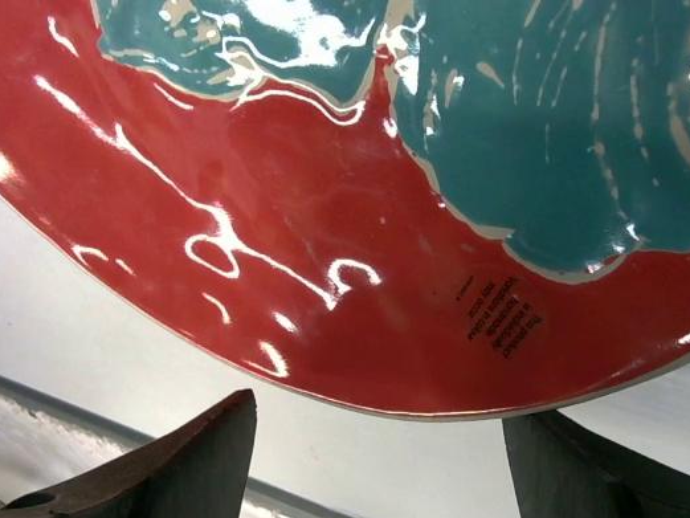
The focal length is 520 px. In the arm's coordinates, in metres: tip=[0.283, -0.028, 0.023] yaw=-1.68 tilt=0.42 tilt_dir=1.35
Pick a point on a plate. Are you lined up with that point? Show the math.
Plate: pixel (424, 208)
Going straight down, the gripper lands at: (375, 403)
Offset right in the image ≈ 0.007 m
Offset up in the image ≈ 0.060 m
Image right, in the arm's axes = (cos(yaw), sin(yaw)) = (cos(-1.68), sin(-1.68)) = (-0.109, -0.994)
Image up, in the arm's axes = (-sin(yaw), cos(yaw)) = (0.994, -0.109)
Move = offset right × image right + offset up × image up = 0.007 × (-0.109, -0.994) + 0.060 × (0.994, -0.109) = (0.059, -0.013) m
Goal = tip + move = (0.283, -0.028) + (0.059, -0.013) = (0.342, -0.041) m
Distance to move = √(0.059² + (-0.013)²) = 0.060 m
Lined up (within 0.02 m)? 0.060 ≥ 0.02, so no
